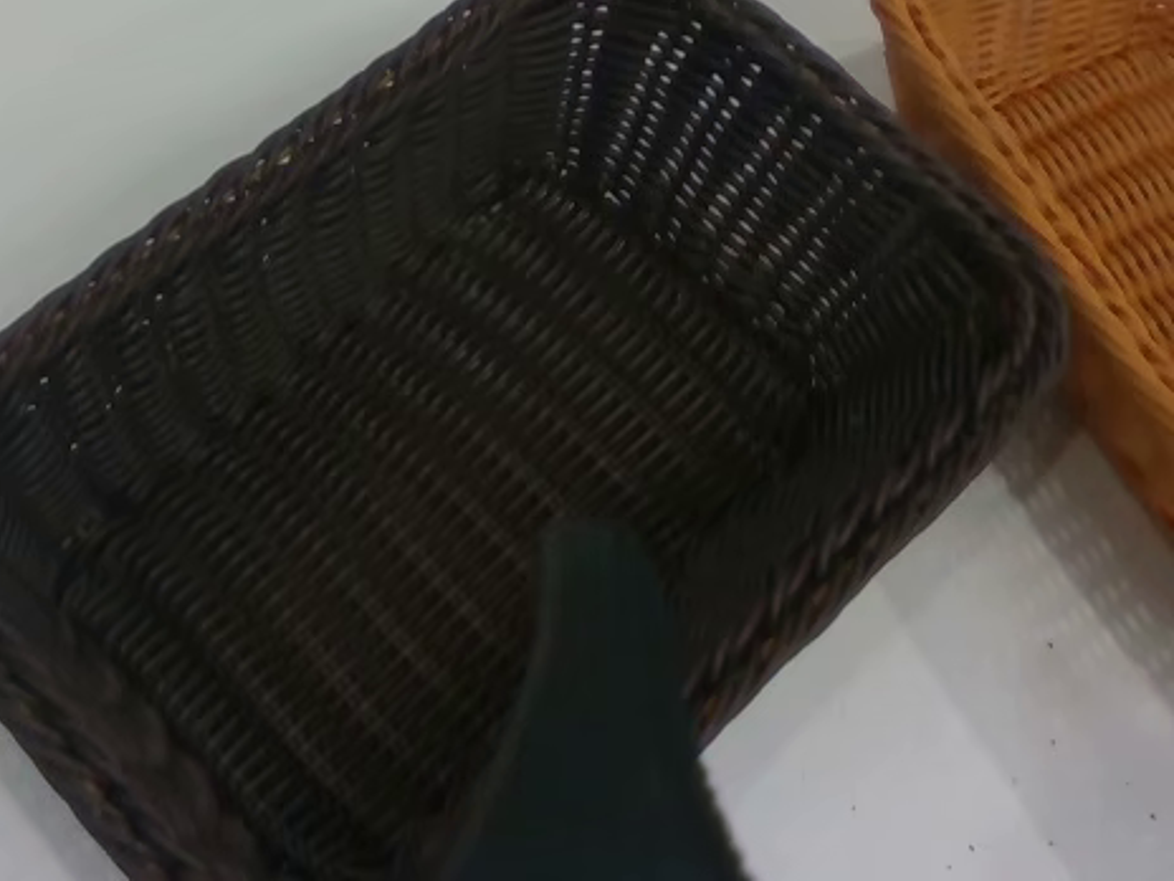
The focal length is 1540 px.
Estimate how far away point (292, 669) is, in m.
0.469
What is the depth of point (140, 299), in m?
0.428
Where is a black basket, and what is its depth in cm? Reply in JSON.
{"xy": [438, 426], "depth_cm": 51.2}
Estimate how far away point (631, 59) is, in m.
0.519
